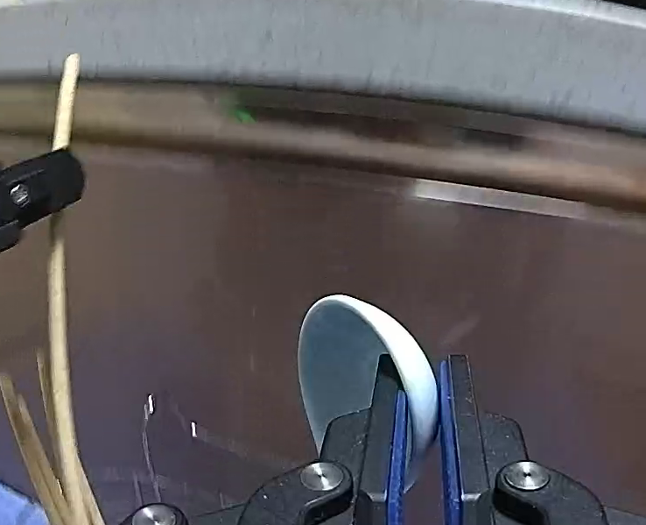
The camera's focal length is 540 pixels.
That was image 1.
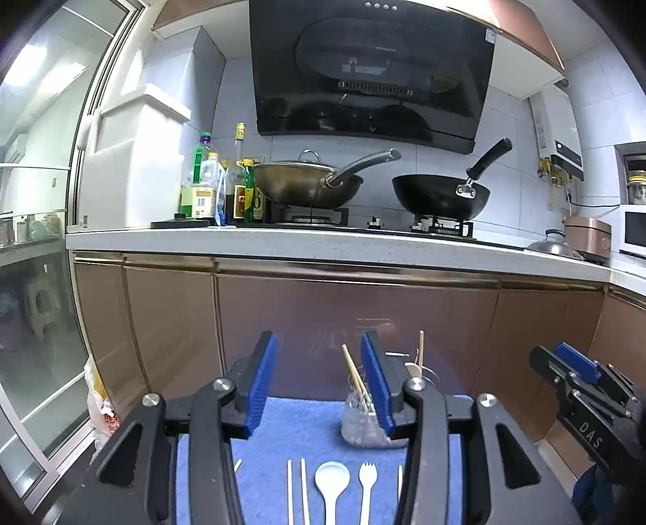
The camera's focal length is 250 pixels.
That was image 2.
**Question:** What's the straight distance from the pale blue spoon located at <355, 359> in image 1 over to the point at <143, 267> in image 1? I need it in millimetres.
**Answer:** 146 mm

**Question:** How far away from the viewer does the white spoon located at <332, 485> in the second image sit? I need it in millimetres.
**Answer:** 249 mm

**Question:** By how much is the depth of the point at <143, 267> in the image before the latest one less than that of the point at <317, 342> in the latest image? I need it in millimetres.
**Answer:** 182 mm

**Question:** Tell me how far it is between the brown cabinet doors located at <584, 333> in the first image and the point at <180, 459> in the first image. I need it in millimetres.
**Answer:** 218 mm

